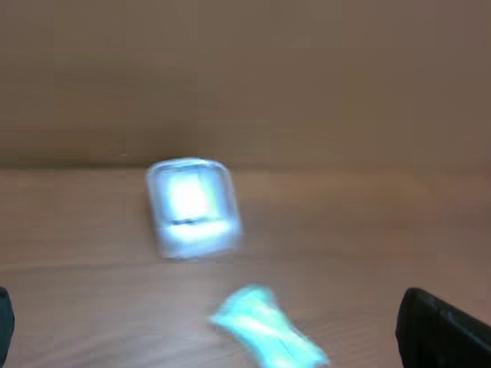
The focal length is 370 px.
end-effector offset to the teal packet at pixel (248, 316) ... 69mm right / 325mm down / 302mm forward.
